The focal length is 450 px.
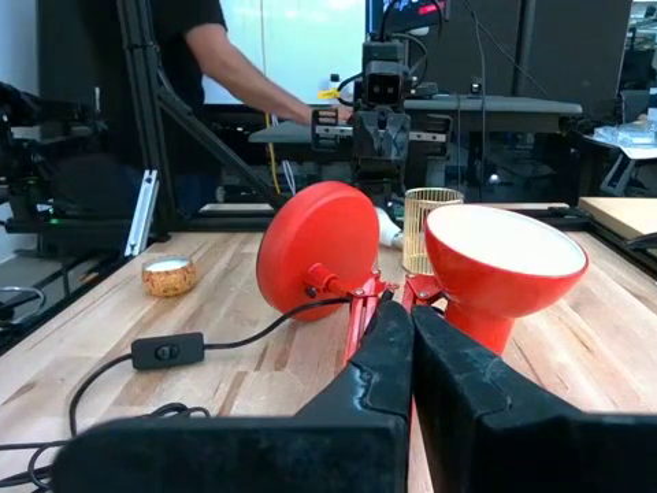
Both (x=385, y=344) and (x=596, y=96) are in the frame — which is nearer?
(x=385, y=344)

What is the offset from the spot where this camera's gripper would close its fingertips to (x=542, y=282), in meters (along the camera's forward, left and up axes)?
(0.164, -0.117, -0.004)

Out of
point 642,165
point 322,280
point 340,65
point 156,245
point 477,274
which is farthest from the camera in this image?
point 340,65

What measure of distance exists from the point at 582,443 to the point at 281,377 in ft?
1.229

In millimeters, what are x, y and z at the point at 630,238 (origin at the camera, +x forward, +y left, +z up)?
(630, -460, 12)

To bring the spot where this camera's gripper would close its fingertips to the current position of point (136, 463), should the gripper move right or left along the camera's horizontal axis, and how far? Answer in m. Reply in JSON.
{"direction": "left", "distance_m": 0.036}

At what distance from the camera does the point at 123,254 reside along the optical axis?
0.697m

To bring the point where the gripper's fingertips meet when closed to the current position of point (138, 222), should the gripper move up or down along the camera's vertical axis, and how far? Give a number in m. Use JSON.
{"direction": "up", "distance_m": 0.057}

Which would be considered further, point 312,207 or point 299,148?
point 299,148

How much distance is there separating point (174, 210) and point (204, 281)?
247mm

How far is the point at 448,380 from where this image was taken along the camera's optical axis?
69mm

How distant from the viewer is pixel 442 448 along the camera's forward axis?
0.241ft

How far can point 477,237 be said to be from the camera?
1.030 feet

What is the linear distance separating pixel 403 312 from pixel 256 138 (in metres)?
1.077

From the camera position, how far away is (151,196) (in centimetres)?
74.5

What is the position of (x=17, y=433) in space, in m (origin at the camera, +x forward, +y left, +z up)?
(0.346, 0.230, -0.139)

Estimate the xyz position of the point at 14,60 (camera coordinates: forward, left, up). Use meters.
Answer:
(2.697, 1.787, 1.061)

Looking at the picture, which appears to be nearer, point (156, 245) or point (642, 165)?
point (156, 245)

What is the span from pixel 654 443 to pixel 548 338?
444 millimetres

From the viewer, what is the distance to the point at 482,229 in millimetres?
330

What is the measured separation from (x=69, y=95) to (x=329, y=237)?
2991 mm

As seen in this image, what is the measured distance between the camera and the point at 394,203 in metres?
0.778

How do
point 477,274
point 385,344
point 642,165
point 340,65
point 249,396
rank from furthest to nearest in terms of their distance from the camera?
1. point 340,65
2. point 642,165
3. point 249,396
4. point 477,274
5. point 385,344

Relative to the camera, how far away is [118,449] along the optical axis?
36mm

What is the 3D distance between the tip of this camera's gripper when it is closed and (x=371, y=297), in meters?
0.289

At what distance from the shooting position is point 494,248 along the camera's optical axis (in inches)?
11.81

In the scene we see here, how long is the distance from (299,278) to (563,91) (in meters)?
3.183
